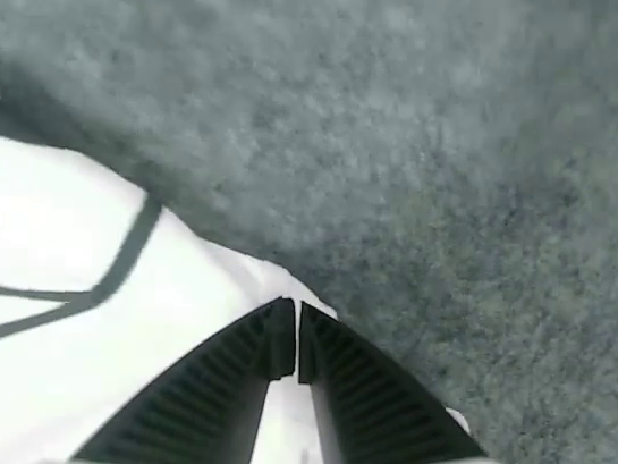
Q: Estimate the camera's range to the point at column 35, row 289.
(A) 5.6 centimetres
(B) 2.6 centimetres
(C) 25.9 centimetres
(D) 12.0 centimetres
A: D
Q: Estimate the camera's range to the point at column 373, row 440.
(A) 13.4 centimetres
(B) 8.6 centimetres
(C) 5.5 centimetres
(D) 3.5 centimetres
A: B
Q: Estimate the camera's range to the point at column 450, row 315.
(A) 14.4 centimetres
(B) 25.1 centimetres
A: A
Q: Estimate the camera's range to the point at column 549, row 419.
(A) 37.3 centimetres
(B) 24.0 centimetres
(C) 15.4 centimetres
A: C
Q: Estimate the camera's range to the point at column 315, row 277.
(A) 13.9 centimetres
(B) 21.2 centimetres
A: A
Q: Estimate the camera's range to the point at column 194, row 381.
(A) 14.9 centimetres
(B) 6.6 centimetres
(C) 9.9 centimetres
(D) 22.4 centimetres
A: C
